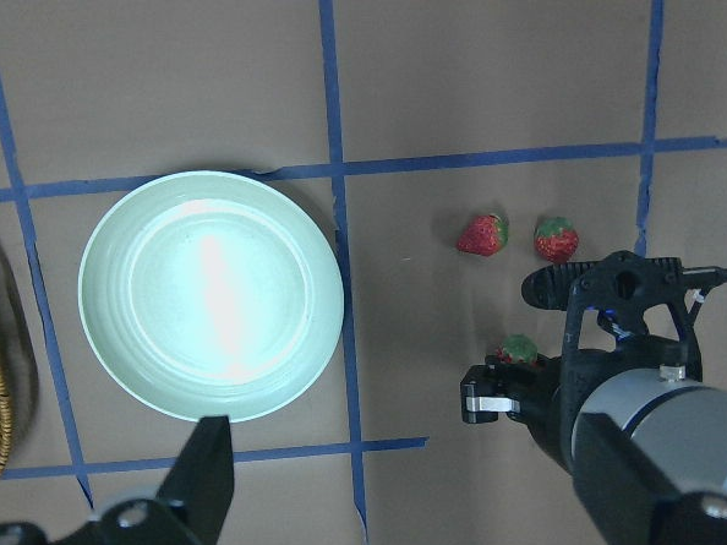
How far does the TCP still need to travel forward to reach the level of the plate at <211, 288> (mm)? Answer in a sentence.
The forward distance from the fingertips along the gripper's pointing direction to the plate at <211, 288> is 285 mm.
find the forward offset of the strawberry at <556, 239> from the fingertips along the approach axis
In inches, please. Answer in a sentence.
Looking down the gripper's axis, the fingertips are behind the strawberry at <556, 239> by 11.0 in.
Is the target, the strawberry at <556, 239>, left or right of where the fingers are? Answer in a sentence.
Horizontally, the strawberry at <556, 239> is offset from the gripper to the right.
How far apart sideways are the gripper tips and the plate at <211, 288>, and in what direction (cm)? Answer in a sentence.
I need to move sideways to line up with the plate at <211, 288>, and the move is 13.4 cm to the left.
